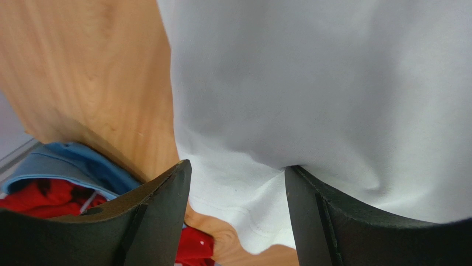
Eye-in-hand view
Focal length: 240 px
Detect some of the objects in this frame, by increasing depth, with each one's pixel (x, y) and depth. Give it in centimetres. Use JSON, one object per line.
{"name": "red cloth", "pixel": [41, 198], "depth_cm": 24.7}
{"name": "red cloth", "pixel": [195, 247], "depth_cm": 32.0}

